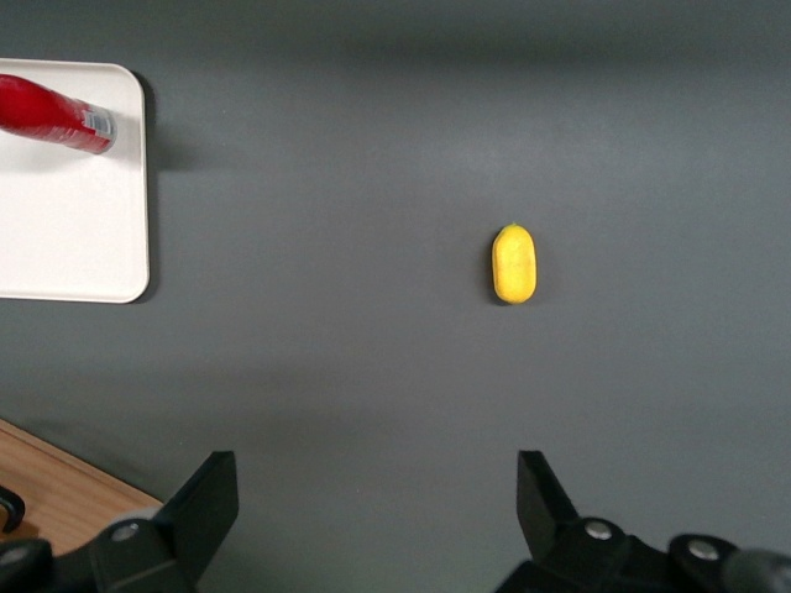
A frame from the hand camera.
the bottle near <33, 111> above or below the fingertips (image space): above
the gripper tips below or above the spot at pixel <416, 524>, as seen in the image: above
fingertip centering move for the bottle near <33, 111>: left: 30.5 centimeters and up: 17.8 centimeters
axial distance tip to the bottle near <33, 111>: 27.1 centimeters
